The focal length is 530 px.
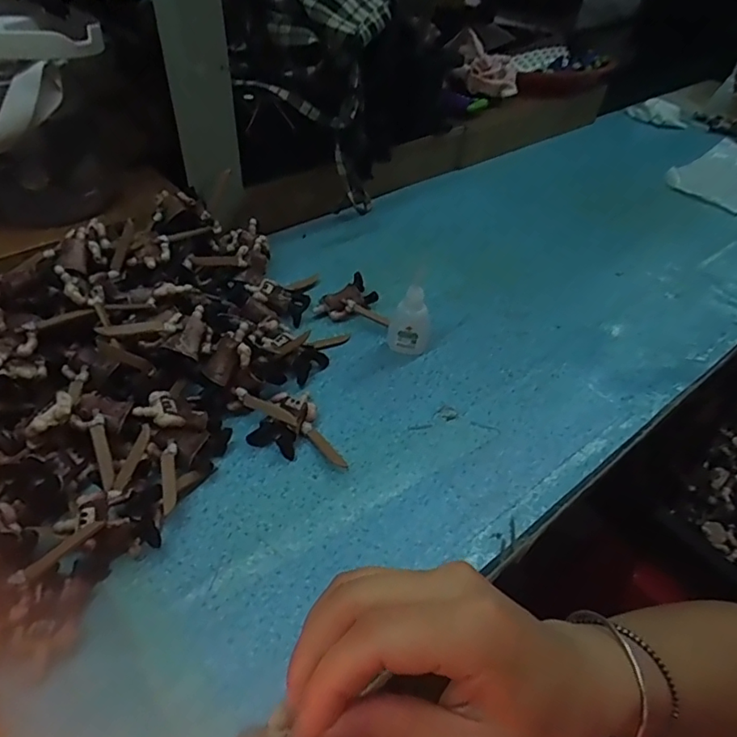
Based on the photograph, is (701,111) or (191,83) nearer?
(191,83)

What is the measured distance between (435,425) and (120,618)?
0.250 meters

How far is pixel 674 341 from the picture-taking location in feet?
1.711

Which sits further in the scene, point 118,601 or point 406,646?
point 118,601

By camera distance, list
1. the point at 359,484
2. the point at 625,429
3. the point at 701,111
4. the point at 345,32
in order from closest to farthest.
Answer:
the point at 359,484 < the point at 625,429 < the point at 345,32 < the point at 701,111

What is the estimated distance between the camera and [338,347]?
1.593ft

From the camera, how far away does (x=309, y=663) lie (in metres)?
0.186

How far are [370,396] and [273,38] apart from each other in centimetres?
35.9

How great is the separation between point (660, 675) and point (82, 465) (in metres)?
0.356

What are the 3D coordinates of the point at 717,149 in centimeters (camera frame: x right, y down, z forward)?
(56.9, -35.7, 87.3)

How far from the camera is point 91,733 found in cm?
27.1

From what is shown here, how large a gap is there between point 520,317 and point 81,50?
44.2 centimetres

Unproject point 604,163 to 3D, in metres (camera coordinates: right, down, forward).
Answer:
(0.403, -0.351, 0.915)

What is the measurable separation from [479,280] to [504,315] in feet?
0.223

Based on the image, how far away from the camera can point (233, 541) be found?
348 mm

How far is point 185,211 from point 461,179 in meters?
0.427

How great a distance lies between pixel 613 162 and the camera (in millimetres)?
932

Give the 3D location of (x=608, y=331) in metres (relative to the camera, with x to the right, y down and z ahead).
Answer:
(0.237, -0.036, 0.528)

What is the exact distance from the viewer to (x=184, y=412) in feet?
1.248

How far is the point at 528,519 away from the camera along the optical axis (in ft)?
1.238

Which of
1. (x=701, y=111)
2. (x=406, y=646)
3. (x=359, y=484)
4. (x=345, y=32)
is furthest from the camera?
(x=701, y=111)

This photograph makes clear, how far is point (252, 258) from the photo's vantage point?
0.507 m

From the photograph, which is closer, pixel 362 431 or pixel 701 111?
pixel 362 431
